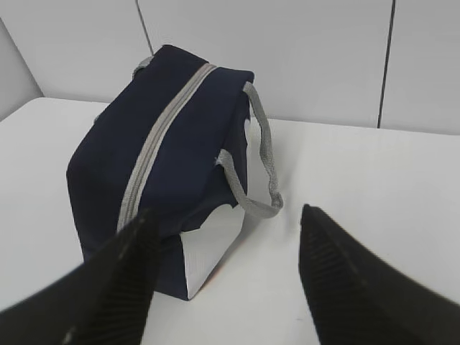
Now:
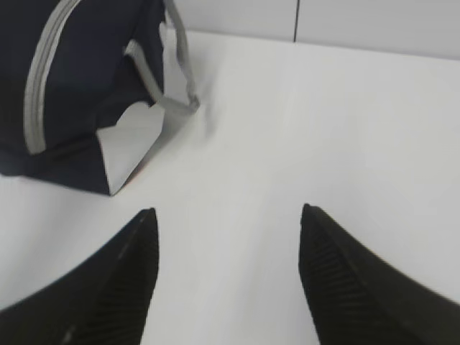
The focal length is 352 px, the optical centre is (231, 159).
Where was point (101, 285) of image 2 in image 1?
on the gripper
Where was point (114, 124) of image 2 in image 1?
[198, 227]
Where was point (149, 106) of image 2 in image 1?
[232, 207]
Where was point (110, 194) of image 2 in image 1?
[188, 298]
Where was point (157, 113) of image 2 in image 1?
[238, 213]
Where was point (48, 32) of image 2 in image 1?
[147, 146]
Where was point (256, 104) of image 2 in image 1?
[338, 198]
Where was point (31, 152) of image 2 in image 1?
hidden
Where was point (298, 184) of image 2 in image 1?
hidden
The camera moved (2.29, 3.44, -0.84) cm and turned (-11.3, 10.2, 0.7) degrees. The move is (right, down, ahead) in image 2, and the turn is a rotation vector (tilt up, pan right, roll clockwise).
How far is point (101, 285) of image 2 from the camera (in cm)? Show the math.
In image 1: it moves with the camera, so can't triangulate
Depth: about 7.5 cm
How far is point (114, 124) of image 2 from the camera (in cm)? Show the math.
In image 1: (198, 227)
Lens distortion: small
Without the rotation = (198, 227) rotated by (11.3, -10.2, -0.7) degrees = (134, 158)
Parallax in y = 158 - 124 = 34 px
Pixels from centre = 158 - 159 = -1 px
Depth = (focal length * move down - pixels from centre * move ahead) / parallax = (352 * 3.44 - (-1) * (-0.84)) / 34 = (1210.88 - 0.84) / 34 = 1210.04 / 34 = 35.6 cm
